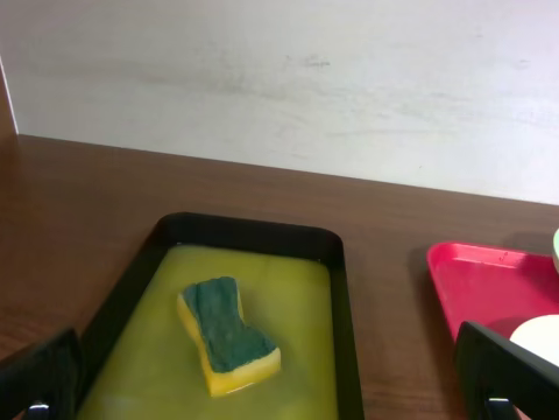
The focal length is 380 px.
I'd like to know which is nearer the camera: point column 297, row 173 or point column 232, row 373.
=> point column 232, row 373
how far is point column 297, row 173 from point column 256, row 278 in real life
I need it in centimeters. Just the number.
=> 28.6
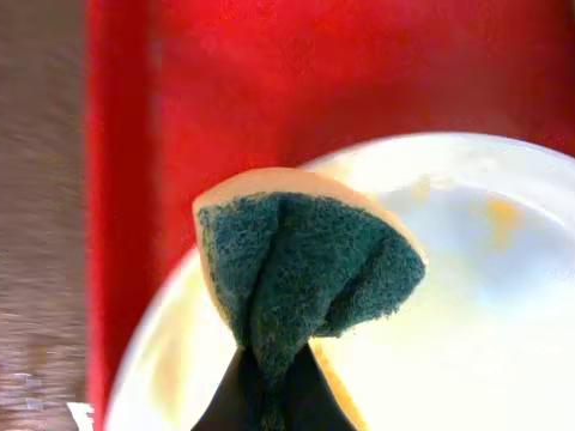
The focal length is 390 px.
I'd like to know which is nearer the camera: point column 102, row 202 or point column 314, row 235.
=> point column 314, row 235
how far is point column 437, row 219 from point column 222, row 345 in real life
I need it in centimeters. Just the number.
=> 7.9
